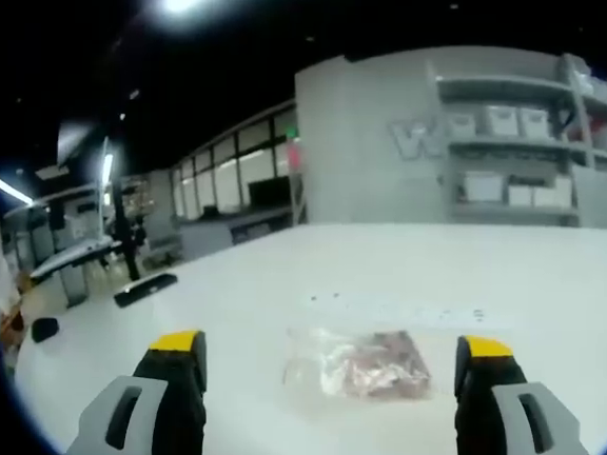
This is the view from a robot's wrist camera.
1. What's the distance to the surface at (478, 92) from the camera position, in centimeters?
about 131.2 centimeters
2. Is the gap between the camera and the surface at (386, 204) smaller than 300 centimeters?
yep
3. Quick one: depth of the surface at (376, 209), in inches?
about 93.8 inches
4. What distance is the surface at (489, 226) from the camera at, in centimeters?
about 57.6 centimeters
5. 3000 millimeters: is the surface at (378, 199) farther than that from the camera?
nope
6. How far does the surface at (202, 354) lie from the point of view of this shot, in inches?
about 3.6 inches
